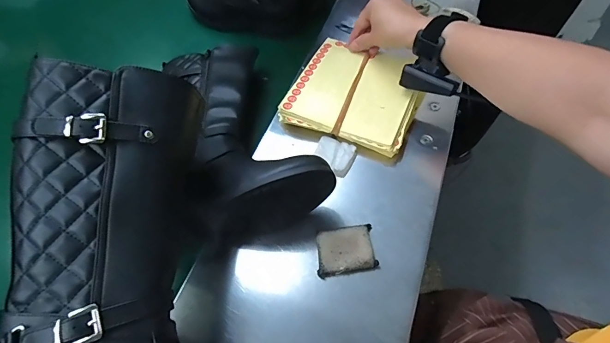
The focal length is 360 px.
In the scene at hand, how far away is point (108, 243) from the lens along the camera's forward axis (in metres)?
0.28

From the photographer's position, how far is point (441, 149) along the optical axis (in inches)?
18.50

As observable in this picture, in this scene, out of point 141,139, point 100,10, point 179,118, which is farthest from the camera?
point 100,10

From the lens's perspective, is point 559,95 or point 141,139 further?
point 559,95

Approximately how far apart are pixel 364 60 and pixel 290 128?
0.505 feet

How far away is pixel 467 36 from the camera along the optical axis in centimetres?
38.4

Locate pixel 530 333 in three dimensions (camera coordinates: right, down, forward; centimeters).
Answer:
(25.2, 18.0, 39.8)

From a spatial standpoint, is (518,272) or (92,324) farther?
(518,272)

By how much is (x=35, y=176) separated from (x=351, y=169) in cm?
33.2

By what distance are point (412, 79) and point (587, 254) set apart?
1012 millimetres

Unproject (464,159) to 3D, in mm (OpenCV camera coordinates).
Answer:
(551, -42, 1235)

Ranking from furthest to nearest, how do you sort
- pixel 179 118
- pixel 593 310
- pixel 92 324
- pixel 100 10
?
pixel 593 310 > pixel 100 10 > pixel 179 118 > pixel 92 324

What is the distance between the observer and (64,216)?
0.910 ft

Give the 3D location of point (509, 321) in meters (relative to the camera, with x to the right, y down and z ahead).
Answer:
(0.249, 0.183, 0.435)

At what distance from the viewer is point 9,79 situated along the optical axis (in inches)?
39.74

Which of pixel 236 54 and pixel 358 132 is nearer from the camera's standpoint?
pixel 358 132

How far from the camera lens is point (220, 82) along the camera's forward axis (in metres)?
0.52

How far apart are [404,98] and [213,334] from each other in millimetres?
372

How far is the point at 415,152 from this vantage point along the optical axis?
47.4cm

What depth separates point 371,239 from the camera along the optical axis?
0.41 m

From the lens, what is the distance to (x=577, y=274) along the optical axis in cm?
109.7

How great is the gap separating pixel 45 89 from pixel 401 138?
0.38 metres

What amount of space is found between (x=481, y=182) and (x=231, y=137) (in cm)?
103.3
